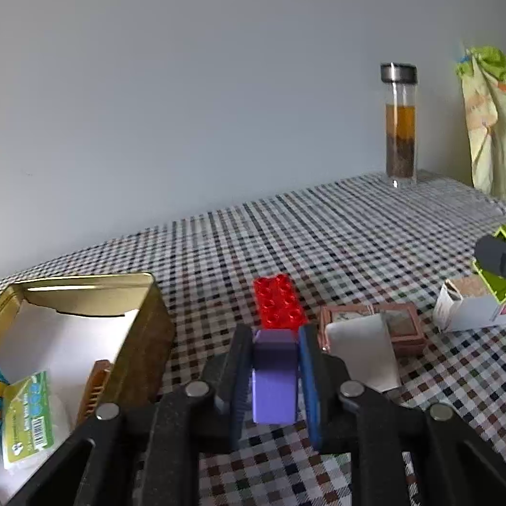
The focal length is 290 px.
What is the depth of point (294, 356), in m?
0.113
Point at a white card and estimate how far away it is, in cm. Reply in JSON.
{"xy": [362, 356], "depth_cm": 15.3}
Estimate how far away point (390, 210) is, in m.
0.385
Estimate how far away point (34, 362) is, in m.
0.183
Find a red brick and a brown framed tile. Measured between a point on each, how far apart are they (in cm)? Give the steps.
Red brick: at (278, 303), depth ≈ 21.9 cm
Brown framed tile: at (398, 327), depth ≈ 18.5 cm
Gap in the image plane ≈ 8.3 cm
Depth gap = 21.9 − 18.5 = 3.4 cm
Total distance = √(gap in the image plane² + depth gap²) = √(8.3² + 3.4²) = 9.0 cm
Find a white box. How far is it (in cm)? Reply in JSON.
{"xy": [471, 310], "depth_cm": 17.4}
